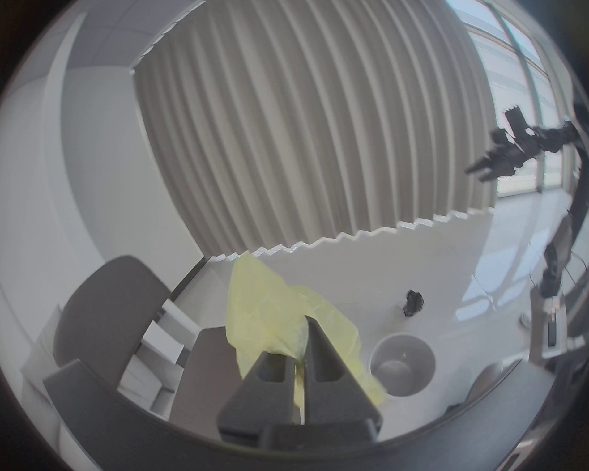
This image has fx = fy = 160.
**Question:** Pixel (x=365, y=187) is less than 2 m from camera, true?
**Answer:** yes

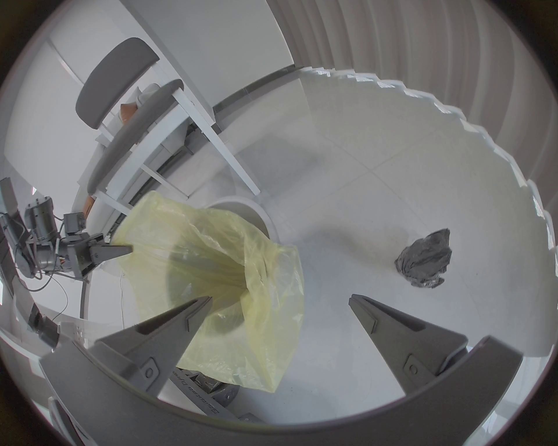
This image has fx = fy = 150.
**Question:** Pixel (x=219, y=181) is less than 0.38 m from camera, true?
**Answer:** no

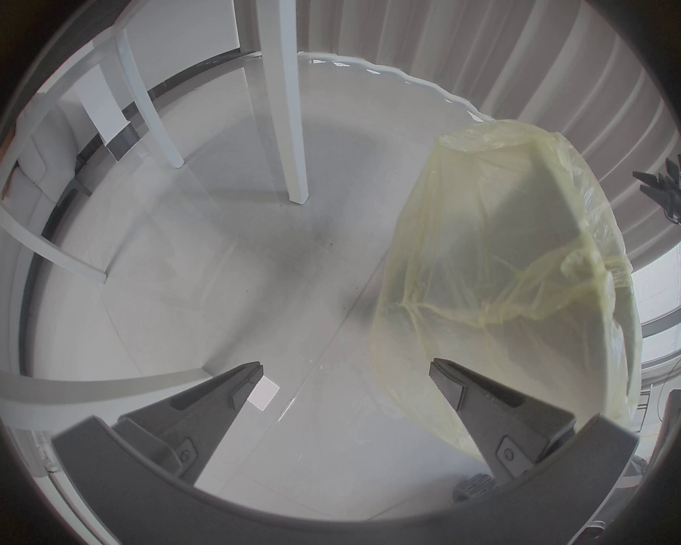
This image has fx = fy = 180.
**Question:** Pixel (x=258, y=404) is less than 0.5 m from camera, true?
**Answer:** yes

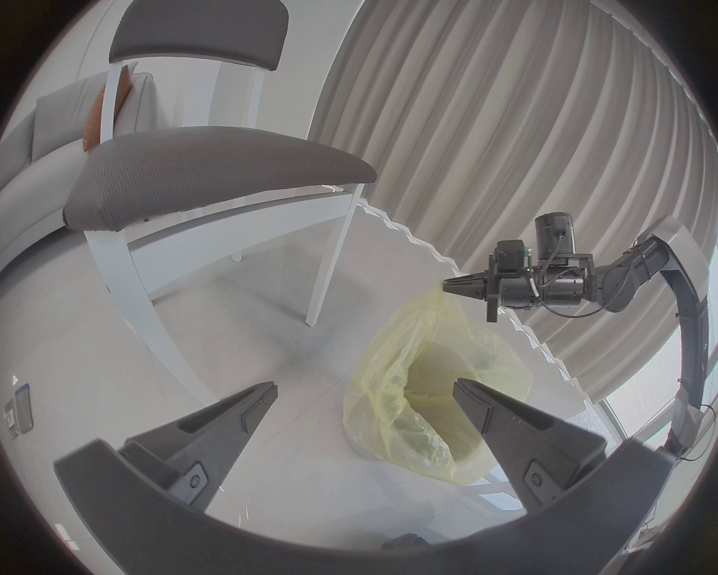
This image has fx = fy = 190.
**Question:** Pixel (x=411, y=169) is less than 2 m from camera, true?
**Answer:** yes

